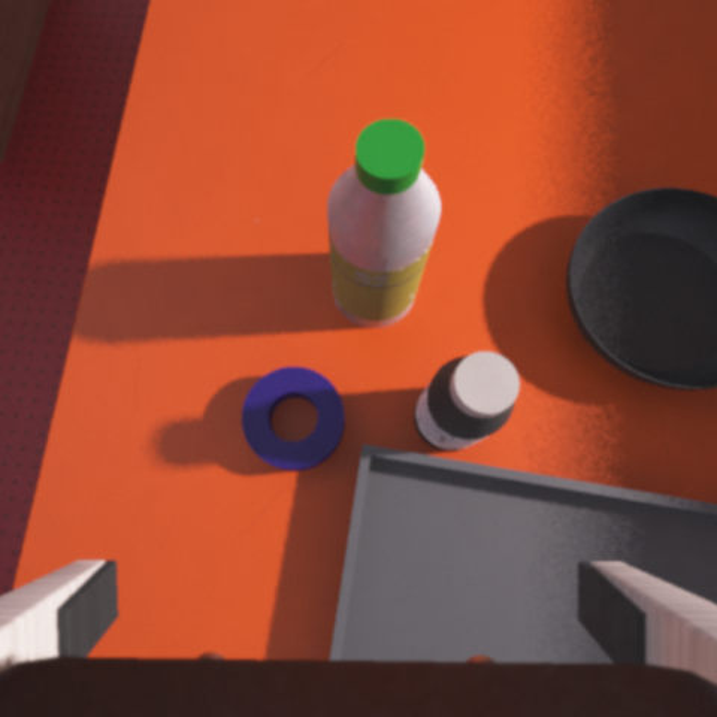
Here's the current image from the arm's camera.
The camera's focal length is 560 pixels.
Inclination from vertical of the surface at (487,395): 90 degrees
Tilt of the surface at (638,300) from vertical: 90 degrees
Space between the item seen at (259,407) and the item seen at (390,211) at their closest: 4.6cm
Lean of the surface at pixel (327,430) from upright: 90 degrees
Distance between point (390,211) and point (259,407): 15.8cm
